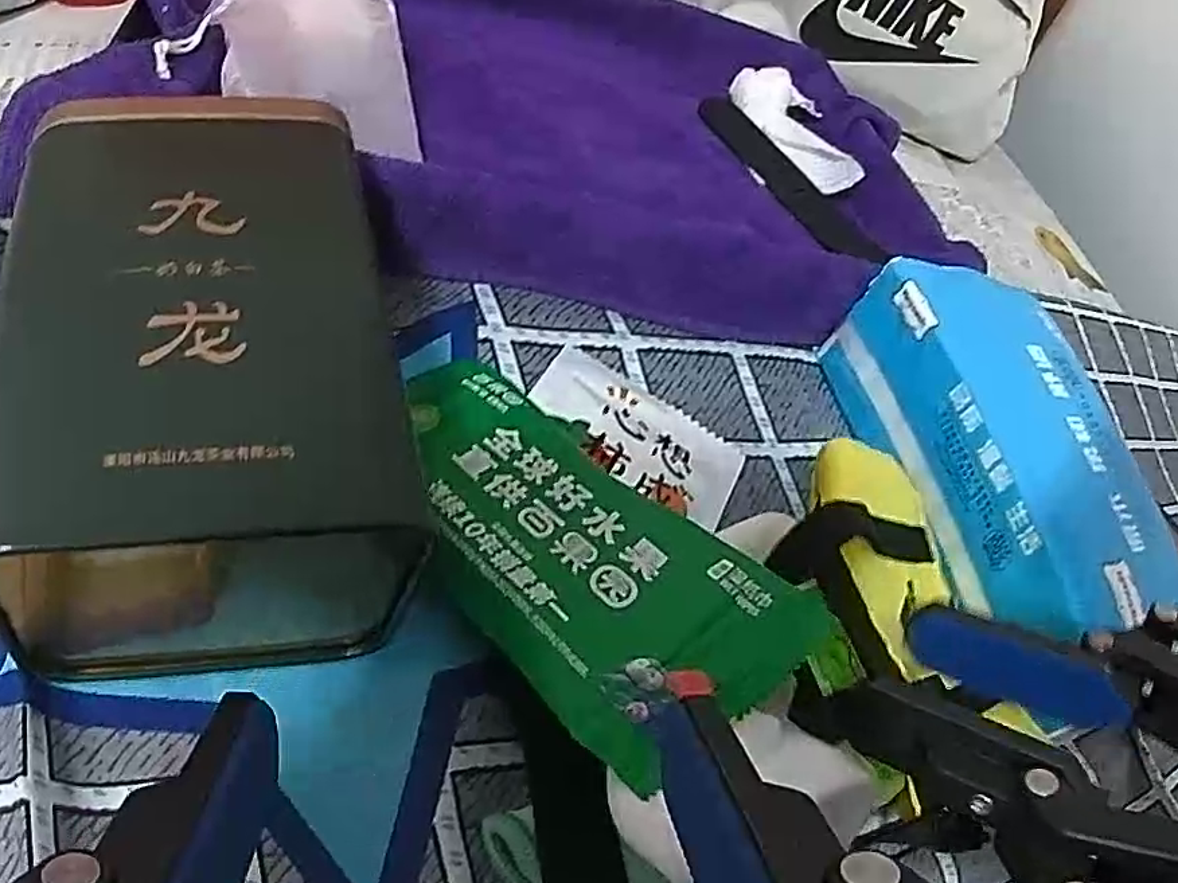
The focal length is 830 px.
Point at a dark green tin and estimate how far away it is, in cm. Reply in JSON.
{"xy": [188, 375], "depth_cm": 13.2}
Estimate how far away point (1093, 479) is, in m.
0.198
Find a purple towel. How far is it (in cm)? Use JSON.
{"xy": [552, 106], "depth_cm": 31.7}
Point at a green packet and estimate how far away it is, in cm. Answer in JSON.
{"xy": [592, 563], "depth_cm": 17.0}
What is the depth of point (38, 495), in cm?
11.5
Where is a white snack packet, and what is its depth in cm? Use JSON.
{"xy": [646, 429], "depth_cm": 23.2}
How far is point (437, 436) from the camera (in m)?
0.203
